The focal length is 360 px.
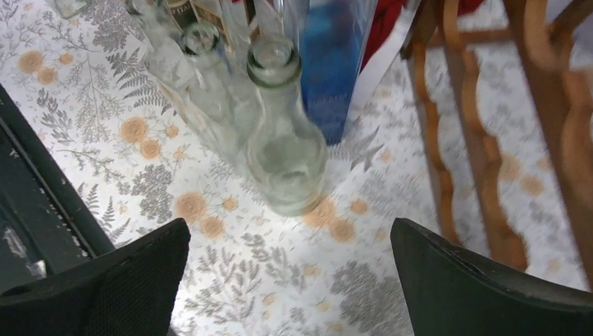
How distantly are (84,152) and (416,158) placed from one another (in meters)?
0.472

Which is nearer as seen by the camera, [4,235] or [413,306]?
[413,306]

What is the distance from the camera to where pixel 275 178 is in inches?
12.87

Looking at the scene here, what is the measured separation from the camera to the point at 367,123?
51.1cm

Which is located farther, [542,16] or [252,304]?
[252,304]

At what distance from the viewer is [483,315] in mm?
78

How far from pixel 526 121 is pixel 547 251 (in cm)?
18.2

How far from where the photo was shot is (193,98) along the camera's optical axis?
12.64 inches

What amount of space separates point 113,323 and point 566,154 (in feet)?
0.901

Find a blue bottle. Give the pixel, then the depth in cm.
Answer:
(335, 55), 30.2 cm

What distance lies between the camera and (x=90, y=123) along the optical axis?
1.710ft

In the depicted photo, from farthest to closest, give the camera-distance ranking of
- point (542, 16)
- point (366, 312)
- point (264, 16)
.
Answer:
point (366, 312)
point (264, 16)
point (542, 16)

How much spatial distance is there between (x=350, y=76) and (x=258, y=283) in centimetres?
27.6

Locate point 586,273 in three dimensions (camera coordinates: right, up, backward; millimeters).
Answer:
(180, -65, -216)

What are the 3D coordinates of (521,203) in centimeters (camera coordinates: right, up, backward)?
(30.0, -4.7, -47.1)

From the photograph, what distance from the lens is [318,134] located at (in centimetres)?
33.6

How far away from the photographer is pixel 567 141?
23.5 centimetres

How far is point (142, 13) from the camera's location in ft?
0.861
